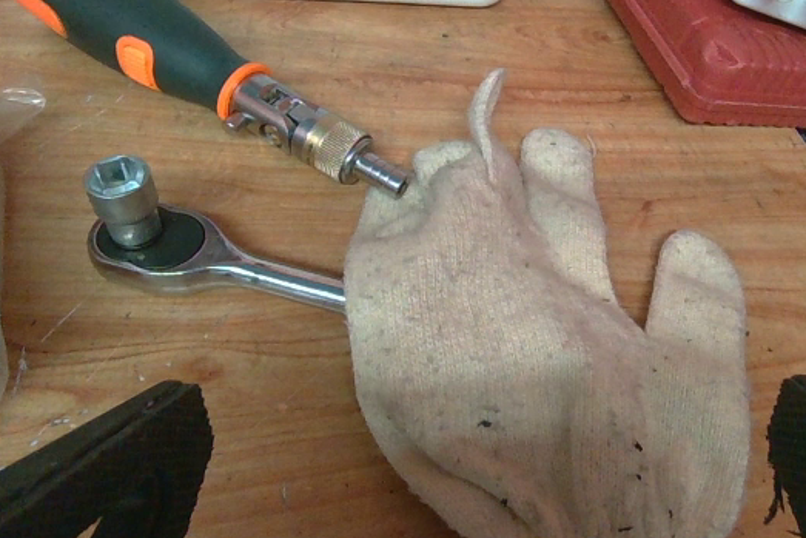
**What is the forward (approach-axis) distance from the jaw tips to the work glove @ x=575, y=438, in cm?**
About 4.2 centimeters.

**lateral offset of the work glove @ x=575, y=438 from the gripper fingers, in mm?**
Right by 23 millimeters.

